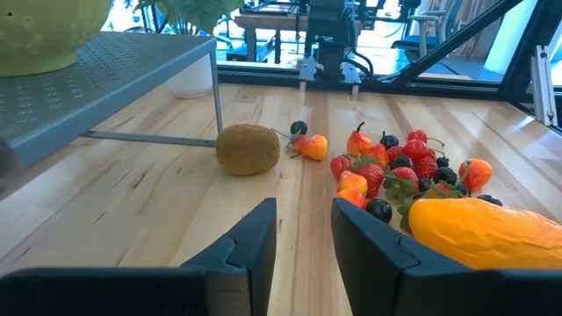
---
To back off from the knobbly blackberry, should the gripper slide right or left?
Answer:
Left.
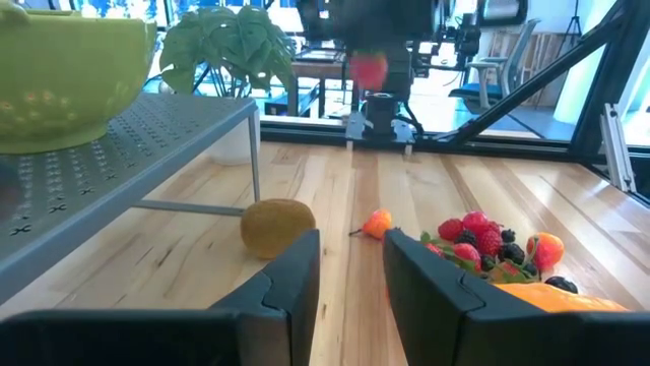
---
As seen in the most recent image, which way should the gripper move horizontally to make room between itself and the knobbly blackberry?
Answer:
Left.
